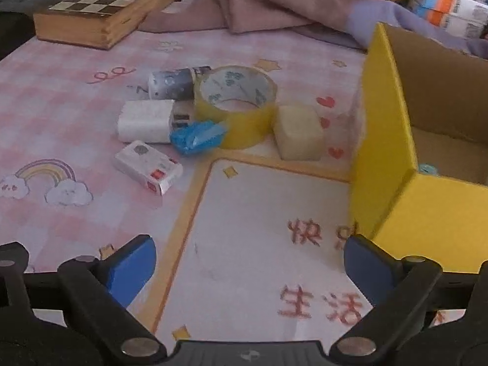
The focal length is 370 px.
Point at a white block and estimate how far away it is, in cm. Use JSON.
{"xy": [145, 121], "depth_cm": 34.0}
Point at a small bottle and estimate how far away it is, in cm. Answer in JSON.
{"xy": [171, 84], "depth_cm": 39.0}
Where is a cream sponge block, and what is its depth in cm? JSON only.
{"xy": [300, 133], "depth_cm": 34.5}
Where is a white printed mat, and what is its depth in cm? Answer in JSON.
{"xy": [260, 244], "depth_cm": 28.4}
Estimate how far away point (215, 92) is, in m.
0.40
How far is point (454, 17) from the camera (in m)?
0.57
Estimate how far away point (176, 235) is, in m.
0.28
